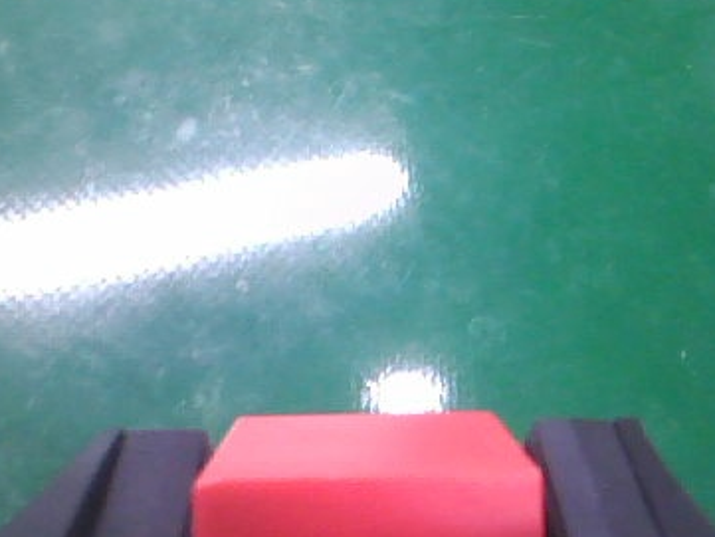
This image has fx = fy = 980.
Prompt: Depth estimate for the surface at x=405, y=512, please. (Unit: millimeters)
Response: Close to 96 millimeters.

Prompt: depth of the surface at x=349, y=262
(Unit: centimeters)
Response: Estimated at 37.8 centimeters.

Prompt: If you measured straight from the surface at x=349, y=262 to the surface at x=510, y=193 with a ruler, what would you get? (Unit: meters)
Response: That's roughly 0.074 meters.

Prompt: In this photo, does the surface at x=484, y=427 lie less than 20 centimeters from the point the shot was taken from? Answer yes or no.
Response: Yes.

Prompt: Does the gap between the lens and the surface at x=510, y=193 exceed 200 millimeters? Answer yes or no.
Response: Yes.

